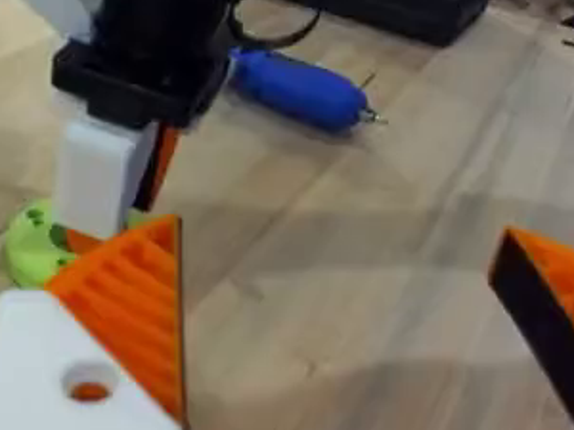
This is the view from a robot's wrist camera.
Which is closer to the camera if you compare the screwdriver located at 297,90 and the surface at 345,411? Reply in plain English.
Of the screwdriver located at 297,90 and the surface at 345,411, the shallower in depth is the surface at 345,411.
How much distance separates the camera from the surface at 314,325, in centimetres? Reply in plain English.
The distance between the camera and the surface at 314,325 comes out to 41.0 cm.
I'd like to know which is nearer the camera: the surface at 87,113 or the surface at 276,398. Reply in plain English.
The nearer to the camera, of the surface at 87,113 and the surface at 276,398, is the surface at 87,113.
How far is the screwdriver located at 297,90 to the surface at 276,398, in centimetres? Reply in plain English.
The segment joining the screwdriver located at 297,90 and the surface at 276,398 has a length of 30.1 cm.
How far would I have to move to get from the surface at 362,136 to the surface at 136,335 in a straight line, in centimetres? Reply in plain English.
The estimated distance from the surface at 136,335 to the surface at 362,136 is 47.5 cm.
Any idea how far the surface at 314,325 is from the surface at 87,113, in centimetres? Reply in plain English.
The segment joining the surface at 314,325 and the surface at 87,113 has a length of 18.6 cm.
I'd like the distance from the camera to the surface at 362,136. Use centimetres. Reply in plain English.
Along the camera's viewing axis, the surface at 362,136 is 60.4 cm out.
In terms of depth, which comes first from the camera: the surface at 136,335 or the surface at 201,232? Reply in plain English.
Weighing the surface at 136,335 against the surface at 201,232 for camera distance, the nearer is the surface at 136,335.
